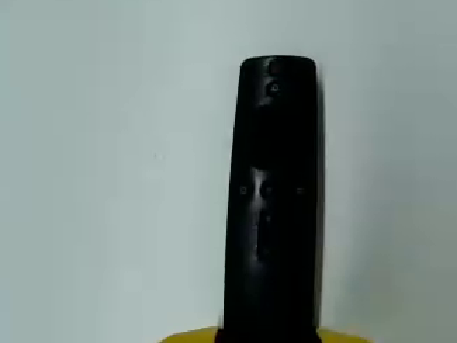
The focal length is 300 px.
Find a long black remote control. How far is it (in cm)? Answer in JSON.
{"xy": [267, 336], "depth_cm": 10.3}
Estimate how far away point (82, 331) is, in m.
0.128
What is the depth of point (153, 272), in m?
0.134
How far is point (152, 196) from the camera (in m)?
0.141
